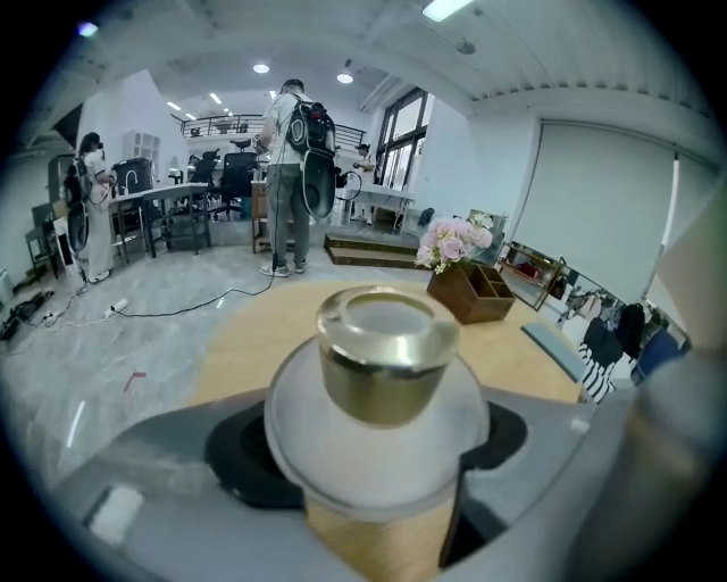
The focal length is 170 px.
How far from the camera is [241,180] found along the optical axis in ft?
6.255

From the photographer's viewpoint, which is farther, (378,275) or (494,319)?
(378,275)

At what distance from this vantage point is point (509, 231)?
1665 millimetres

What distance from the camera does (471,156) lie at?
1.872 metres

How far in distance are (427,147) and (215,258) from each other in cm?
380.2

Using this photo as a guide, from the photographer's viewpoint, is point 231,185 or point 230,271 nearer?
point 230,271

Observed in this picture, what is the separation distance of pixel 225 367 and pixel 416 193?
3.684 meters

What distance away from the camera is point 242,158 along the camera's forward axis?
178.8 centimetres

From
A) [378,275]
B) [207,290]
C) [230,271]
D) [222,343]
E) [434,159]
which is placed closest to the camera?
[222,343]

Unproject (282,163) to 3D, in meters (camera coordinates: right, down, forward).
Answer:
(-0.550, -0.859, 0.891)

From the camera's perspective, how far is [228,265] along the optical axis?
1320mm

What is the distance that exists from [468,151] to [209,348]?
329.1 centimetres

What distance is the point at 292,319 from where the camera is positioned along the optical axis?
0.884ft

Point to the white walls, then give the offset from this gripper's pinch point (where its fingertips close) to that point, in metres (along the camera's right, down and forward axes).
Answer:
[487, 171], offset (1.618, -1.721, 1.619)

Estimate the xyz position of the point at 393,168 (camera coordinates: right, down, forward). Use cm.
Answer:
(71.9, -340.9, 400.6)

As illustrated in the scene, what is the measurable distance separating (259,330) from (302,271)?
50.95 inches

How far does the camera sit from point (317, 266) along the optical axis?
1.622m

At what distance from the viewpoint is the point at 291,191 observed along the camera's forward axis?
3.393ft
